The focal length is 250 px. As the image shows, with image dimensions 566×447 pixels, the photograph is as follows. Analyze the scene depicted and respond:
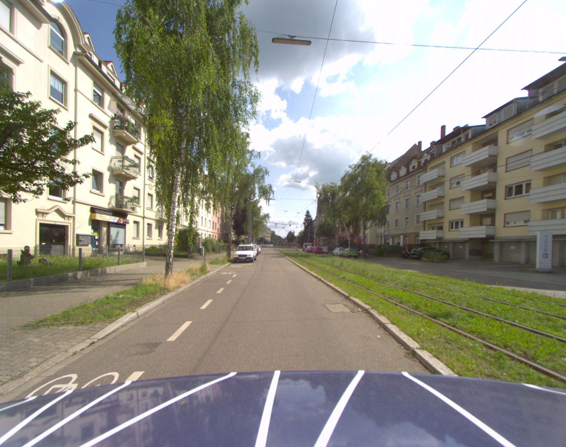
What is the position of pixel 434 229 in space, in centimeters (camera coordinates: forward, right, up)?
(3836, 2293, -106)

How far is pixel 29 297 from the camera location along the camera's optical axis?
6426mm

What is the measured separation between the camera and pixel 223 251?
122 feet

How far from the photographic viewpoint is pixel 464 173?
32.0m

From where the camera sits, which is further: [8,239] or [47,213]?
[47,213]

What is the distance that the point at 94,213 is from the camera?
1816 cm

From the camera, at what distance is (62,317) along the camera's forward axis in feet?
16.3

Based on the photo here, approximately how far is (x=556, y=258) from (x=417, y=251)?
1136 centimetres

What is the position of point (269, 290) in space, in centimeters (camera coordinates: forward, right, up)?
(883, -50, -245)

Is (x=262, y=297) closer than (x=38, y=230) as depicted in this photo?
Yes

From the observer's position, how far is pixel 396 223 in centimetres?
4739

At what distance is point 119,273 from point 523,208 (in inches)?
1307

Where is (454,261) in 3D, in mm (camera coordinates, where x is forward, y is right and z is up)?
(27907, 19114, -4346)

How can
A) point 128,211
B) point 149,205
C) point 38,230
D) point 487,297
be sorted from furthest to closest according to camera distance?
point 149,205 → point 128,211 → point 38,230 → point 487,297

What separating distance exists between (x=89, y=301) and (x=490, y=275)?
21447 mm

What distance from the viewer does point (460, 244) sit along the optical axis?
31.8 m

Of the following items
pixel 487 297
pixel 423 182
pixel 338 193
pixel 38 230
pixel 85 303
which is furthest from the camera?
pixel 338 193

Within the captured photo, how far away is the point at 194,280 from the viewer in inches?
399

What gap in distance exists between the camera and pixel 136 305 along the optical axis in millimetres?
6147

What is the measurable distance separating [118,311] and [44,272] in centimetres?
534

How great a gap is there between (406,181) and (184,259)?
130ft

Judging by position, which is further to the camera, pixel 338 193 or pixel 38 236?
pixel 338 193

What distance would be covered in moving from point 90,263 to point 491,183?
115 ft
